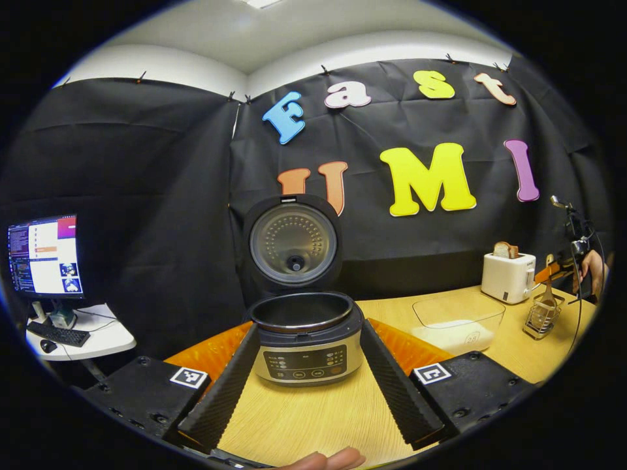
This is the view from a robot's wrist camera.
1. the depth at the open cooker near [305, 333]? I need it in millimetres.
259 mm
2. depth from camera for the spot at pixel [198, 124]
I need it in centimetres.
79.6 cm
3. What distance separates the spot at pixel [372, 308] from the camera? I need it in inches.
25.5 in
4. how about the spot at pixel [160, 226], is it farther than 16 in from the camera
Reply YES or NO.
YES
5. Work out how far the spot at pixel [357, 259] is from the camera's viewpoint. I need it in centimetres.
73.3 cm
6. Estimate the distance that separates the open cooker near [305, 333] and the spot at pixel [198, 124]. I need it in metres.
1.125 m
